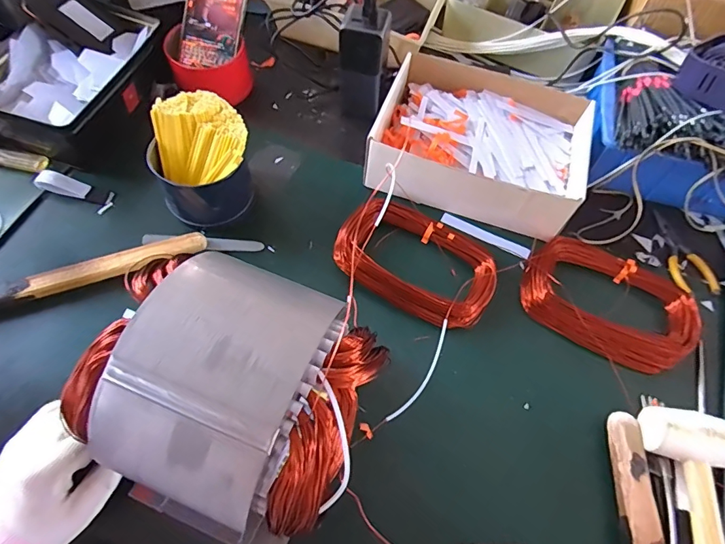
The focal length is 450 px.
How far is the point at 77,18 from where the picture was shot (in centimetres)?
56.6

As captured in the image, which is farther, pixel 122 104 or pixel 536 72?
pixel 536 72

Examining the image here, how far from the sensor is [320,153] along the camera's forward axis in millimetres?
591

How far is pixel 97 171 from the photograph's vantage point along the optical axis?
561 mm

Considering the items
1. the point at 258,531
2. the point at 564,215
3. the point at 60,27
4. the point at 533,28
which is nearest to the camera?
the point at 258,531

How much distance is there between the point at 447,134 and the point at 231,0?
0.335 meters

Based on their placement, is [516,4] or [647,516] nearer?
[647,516]

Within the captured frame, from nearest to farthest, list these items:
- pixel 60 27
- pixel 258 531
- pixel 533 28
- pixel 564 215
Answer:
pixel 258 531, pixel 564 215, pixel 60 27, pixel 533 28

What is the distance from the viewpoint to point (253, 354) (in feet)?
0.804

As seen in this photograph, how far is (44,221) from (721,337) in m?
0.765

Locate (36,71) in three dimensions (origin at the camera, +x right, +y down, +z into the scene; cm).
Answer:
(-40.0, -24.7, 55.6)

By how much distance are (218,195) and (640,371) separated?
48.7cm

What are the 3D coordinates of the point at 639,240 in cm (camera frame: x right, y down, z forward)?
(34.2, -3.9, 55.9)

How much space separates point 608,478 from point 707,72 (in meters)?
0.427

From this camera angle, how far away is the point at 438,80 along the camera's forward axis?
60.6cm

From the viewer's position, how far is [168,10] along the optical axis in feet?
2.095

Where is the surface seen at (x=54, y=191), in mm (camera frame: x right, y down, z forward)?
(-352, -92, 517)

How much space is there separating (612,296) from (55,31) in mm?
734

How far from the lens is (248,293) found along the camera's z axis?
276mm

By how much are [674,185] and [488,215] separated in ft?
0.735

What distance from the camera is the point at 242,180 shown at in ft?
1.672

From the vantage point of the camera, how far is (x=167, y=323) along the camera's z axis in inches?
9.92

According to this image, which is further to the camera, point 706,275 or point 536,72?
point 536,72
